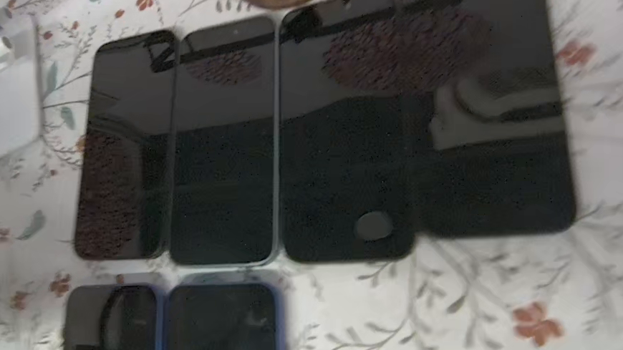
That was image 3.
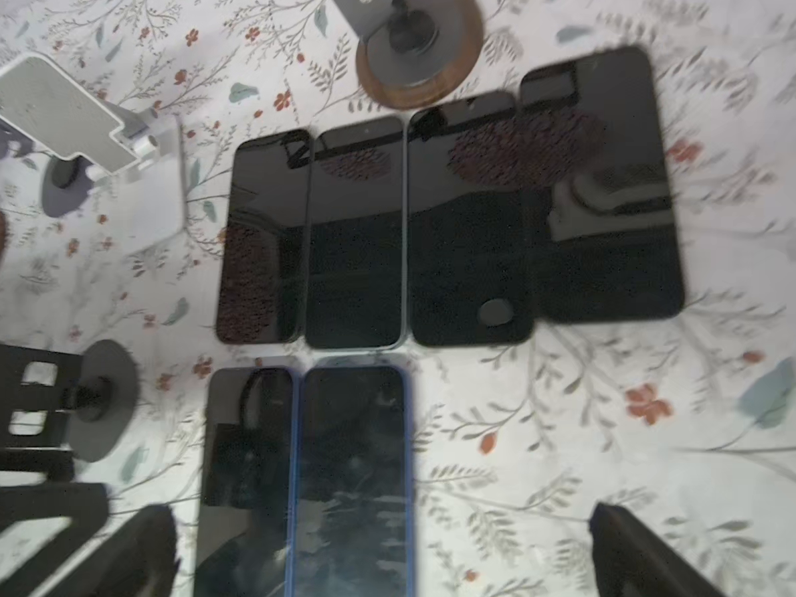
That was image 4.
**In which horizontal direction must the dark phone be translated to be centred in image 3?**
right

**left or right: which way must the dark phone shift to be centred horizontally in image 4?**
right

